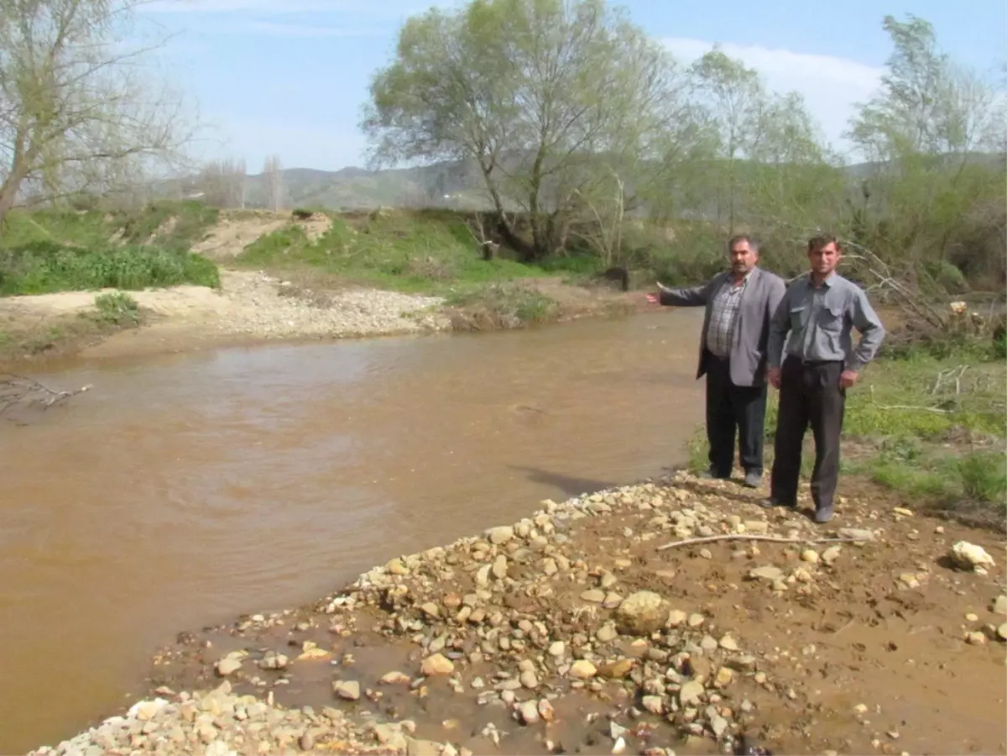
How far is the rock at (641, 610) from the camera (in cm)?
441.8
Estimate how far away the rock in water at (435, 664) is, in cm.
430.9
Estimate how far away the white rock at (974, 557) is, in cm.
482.8
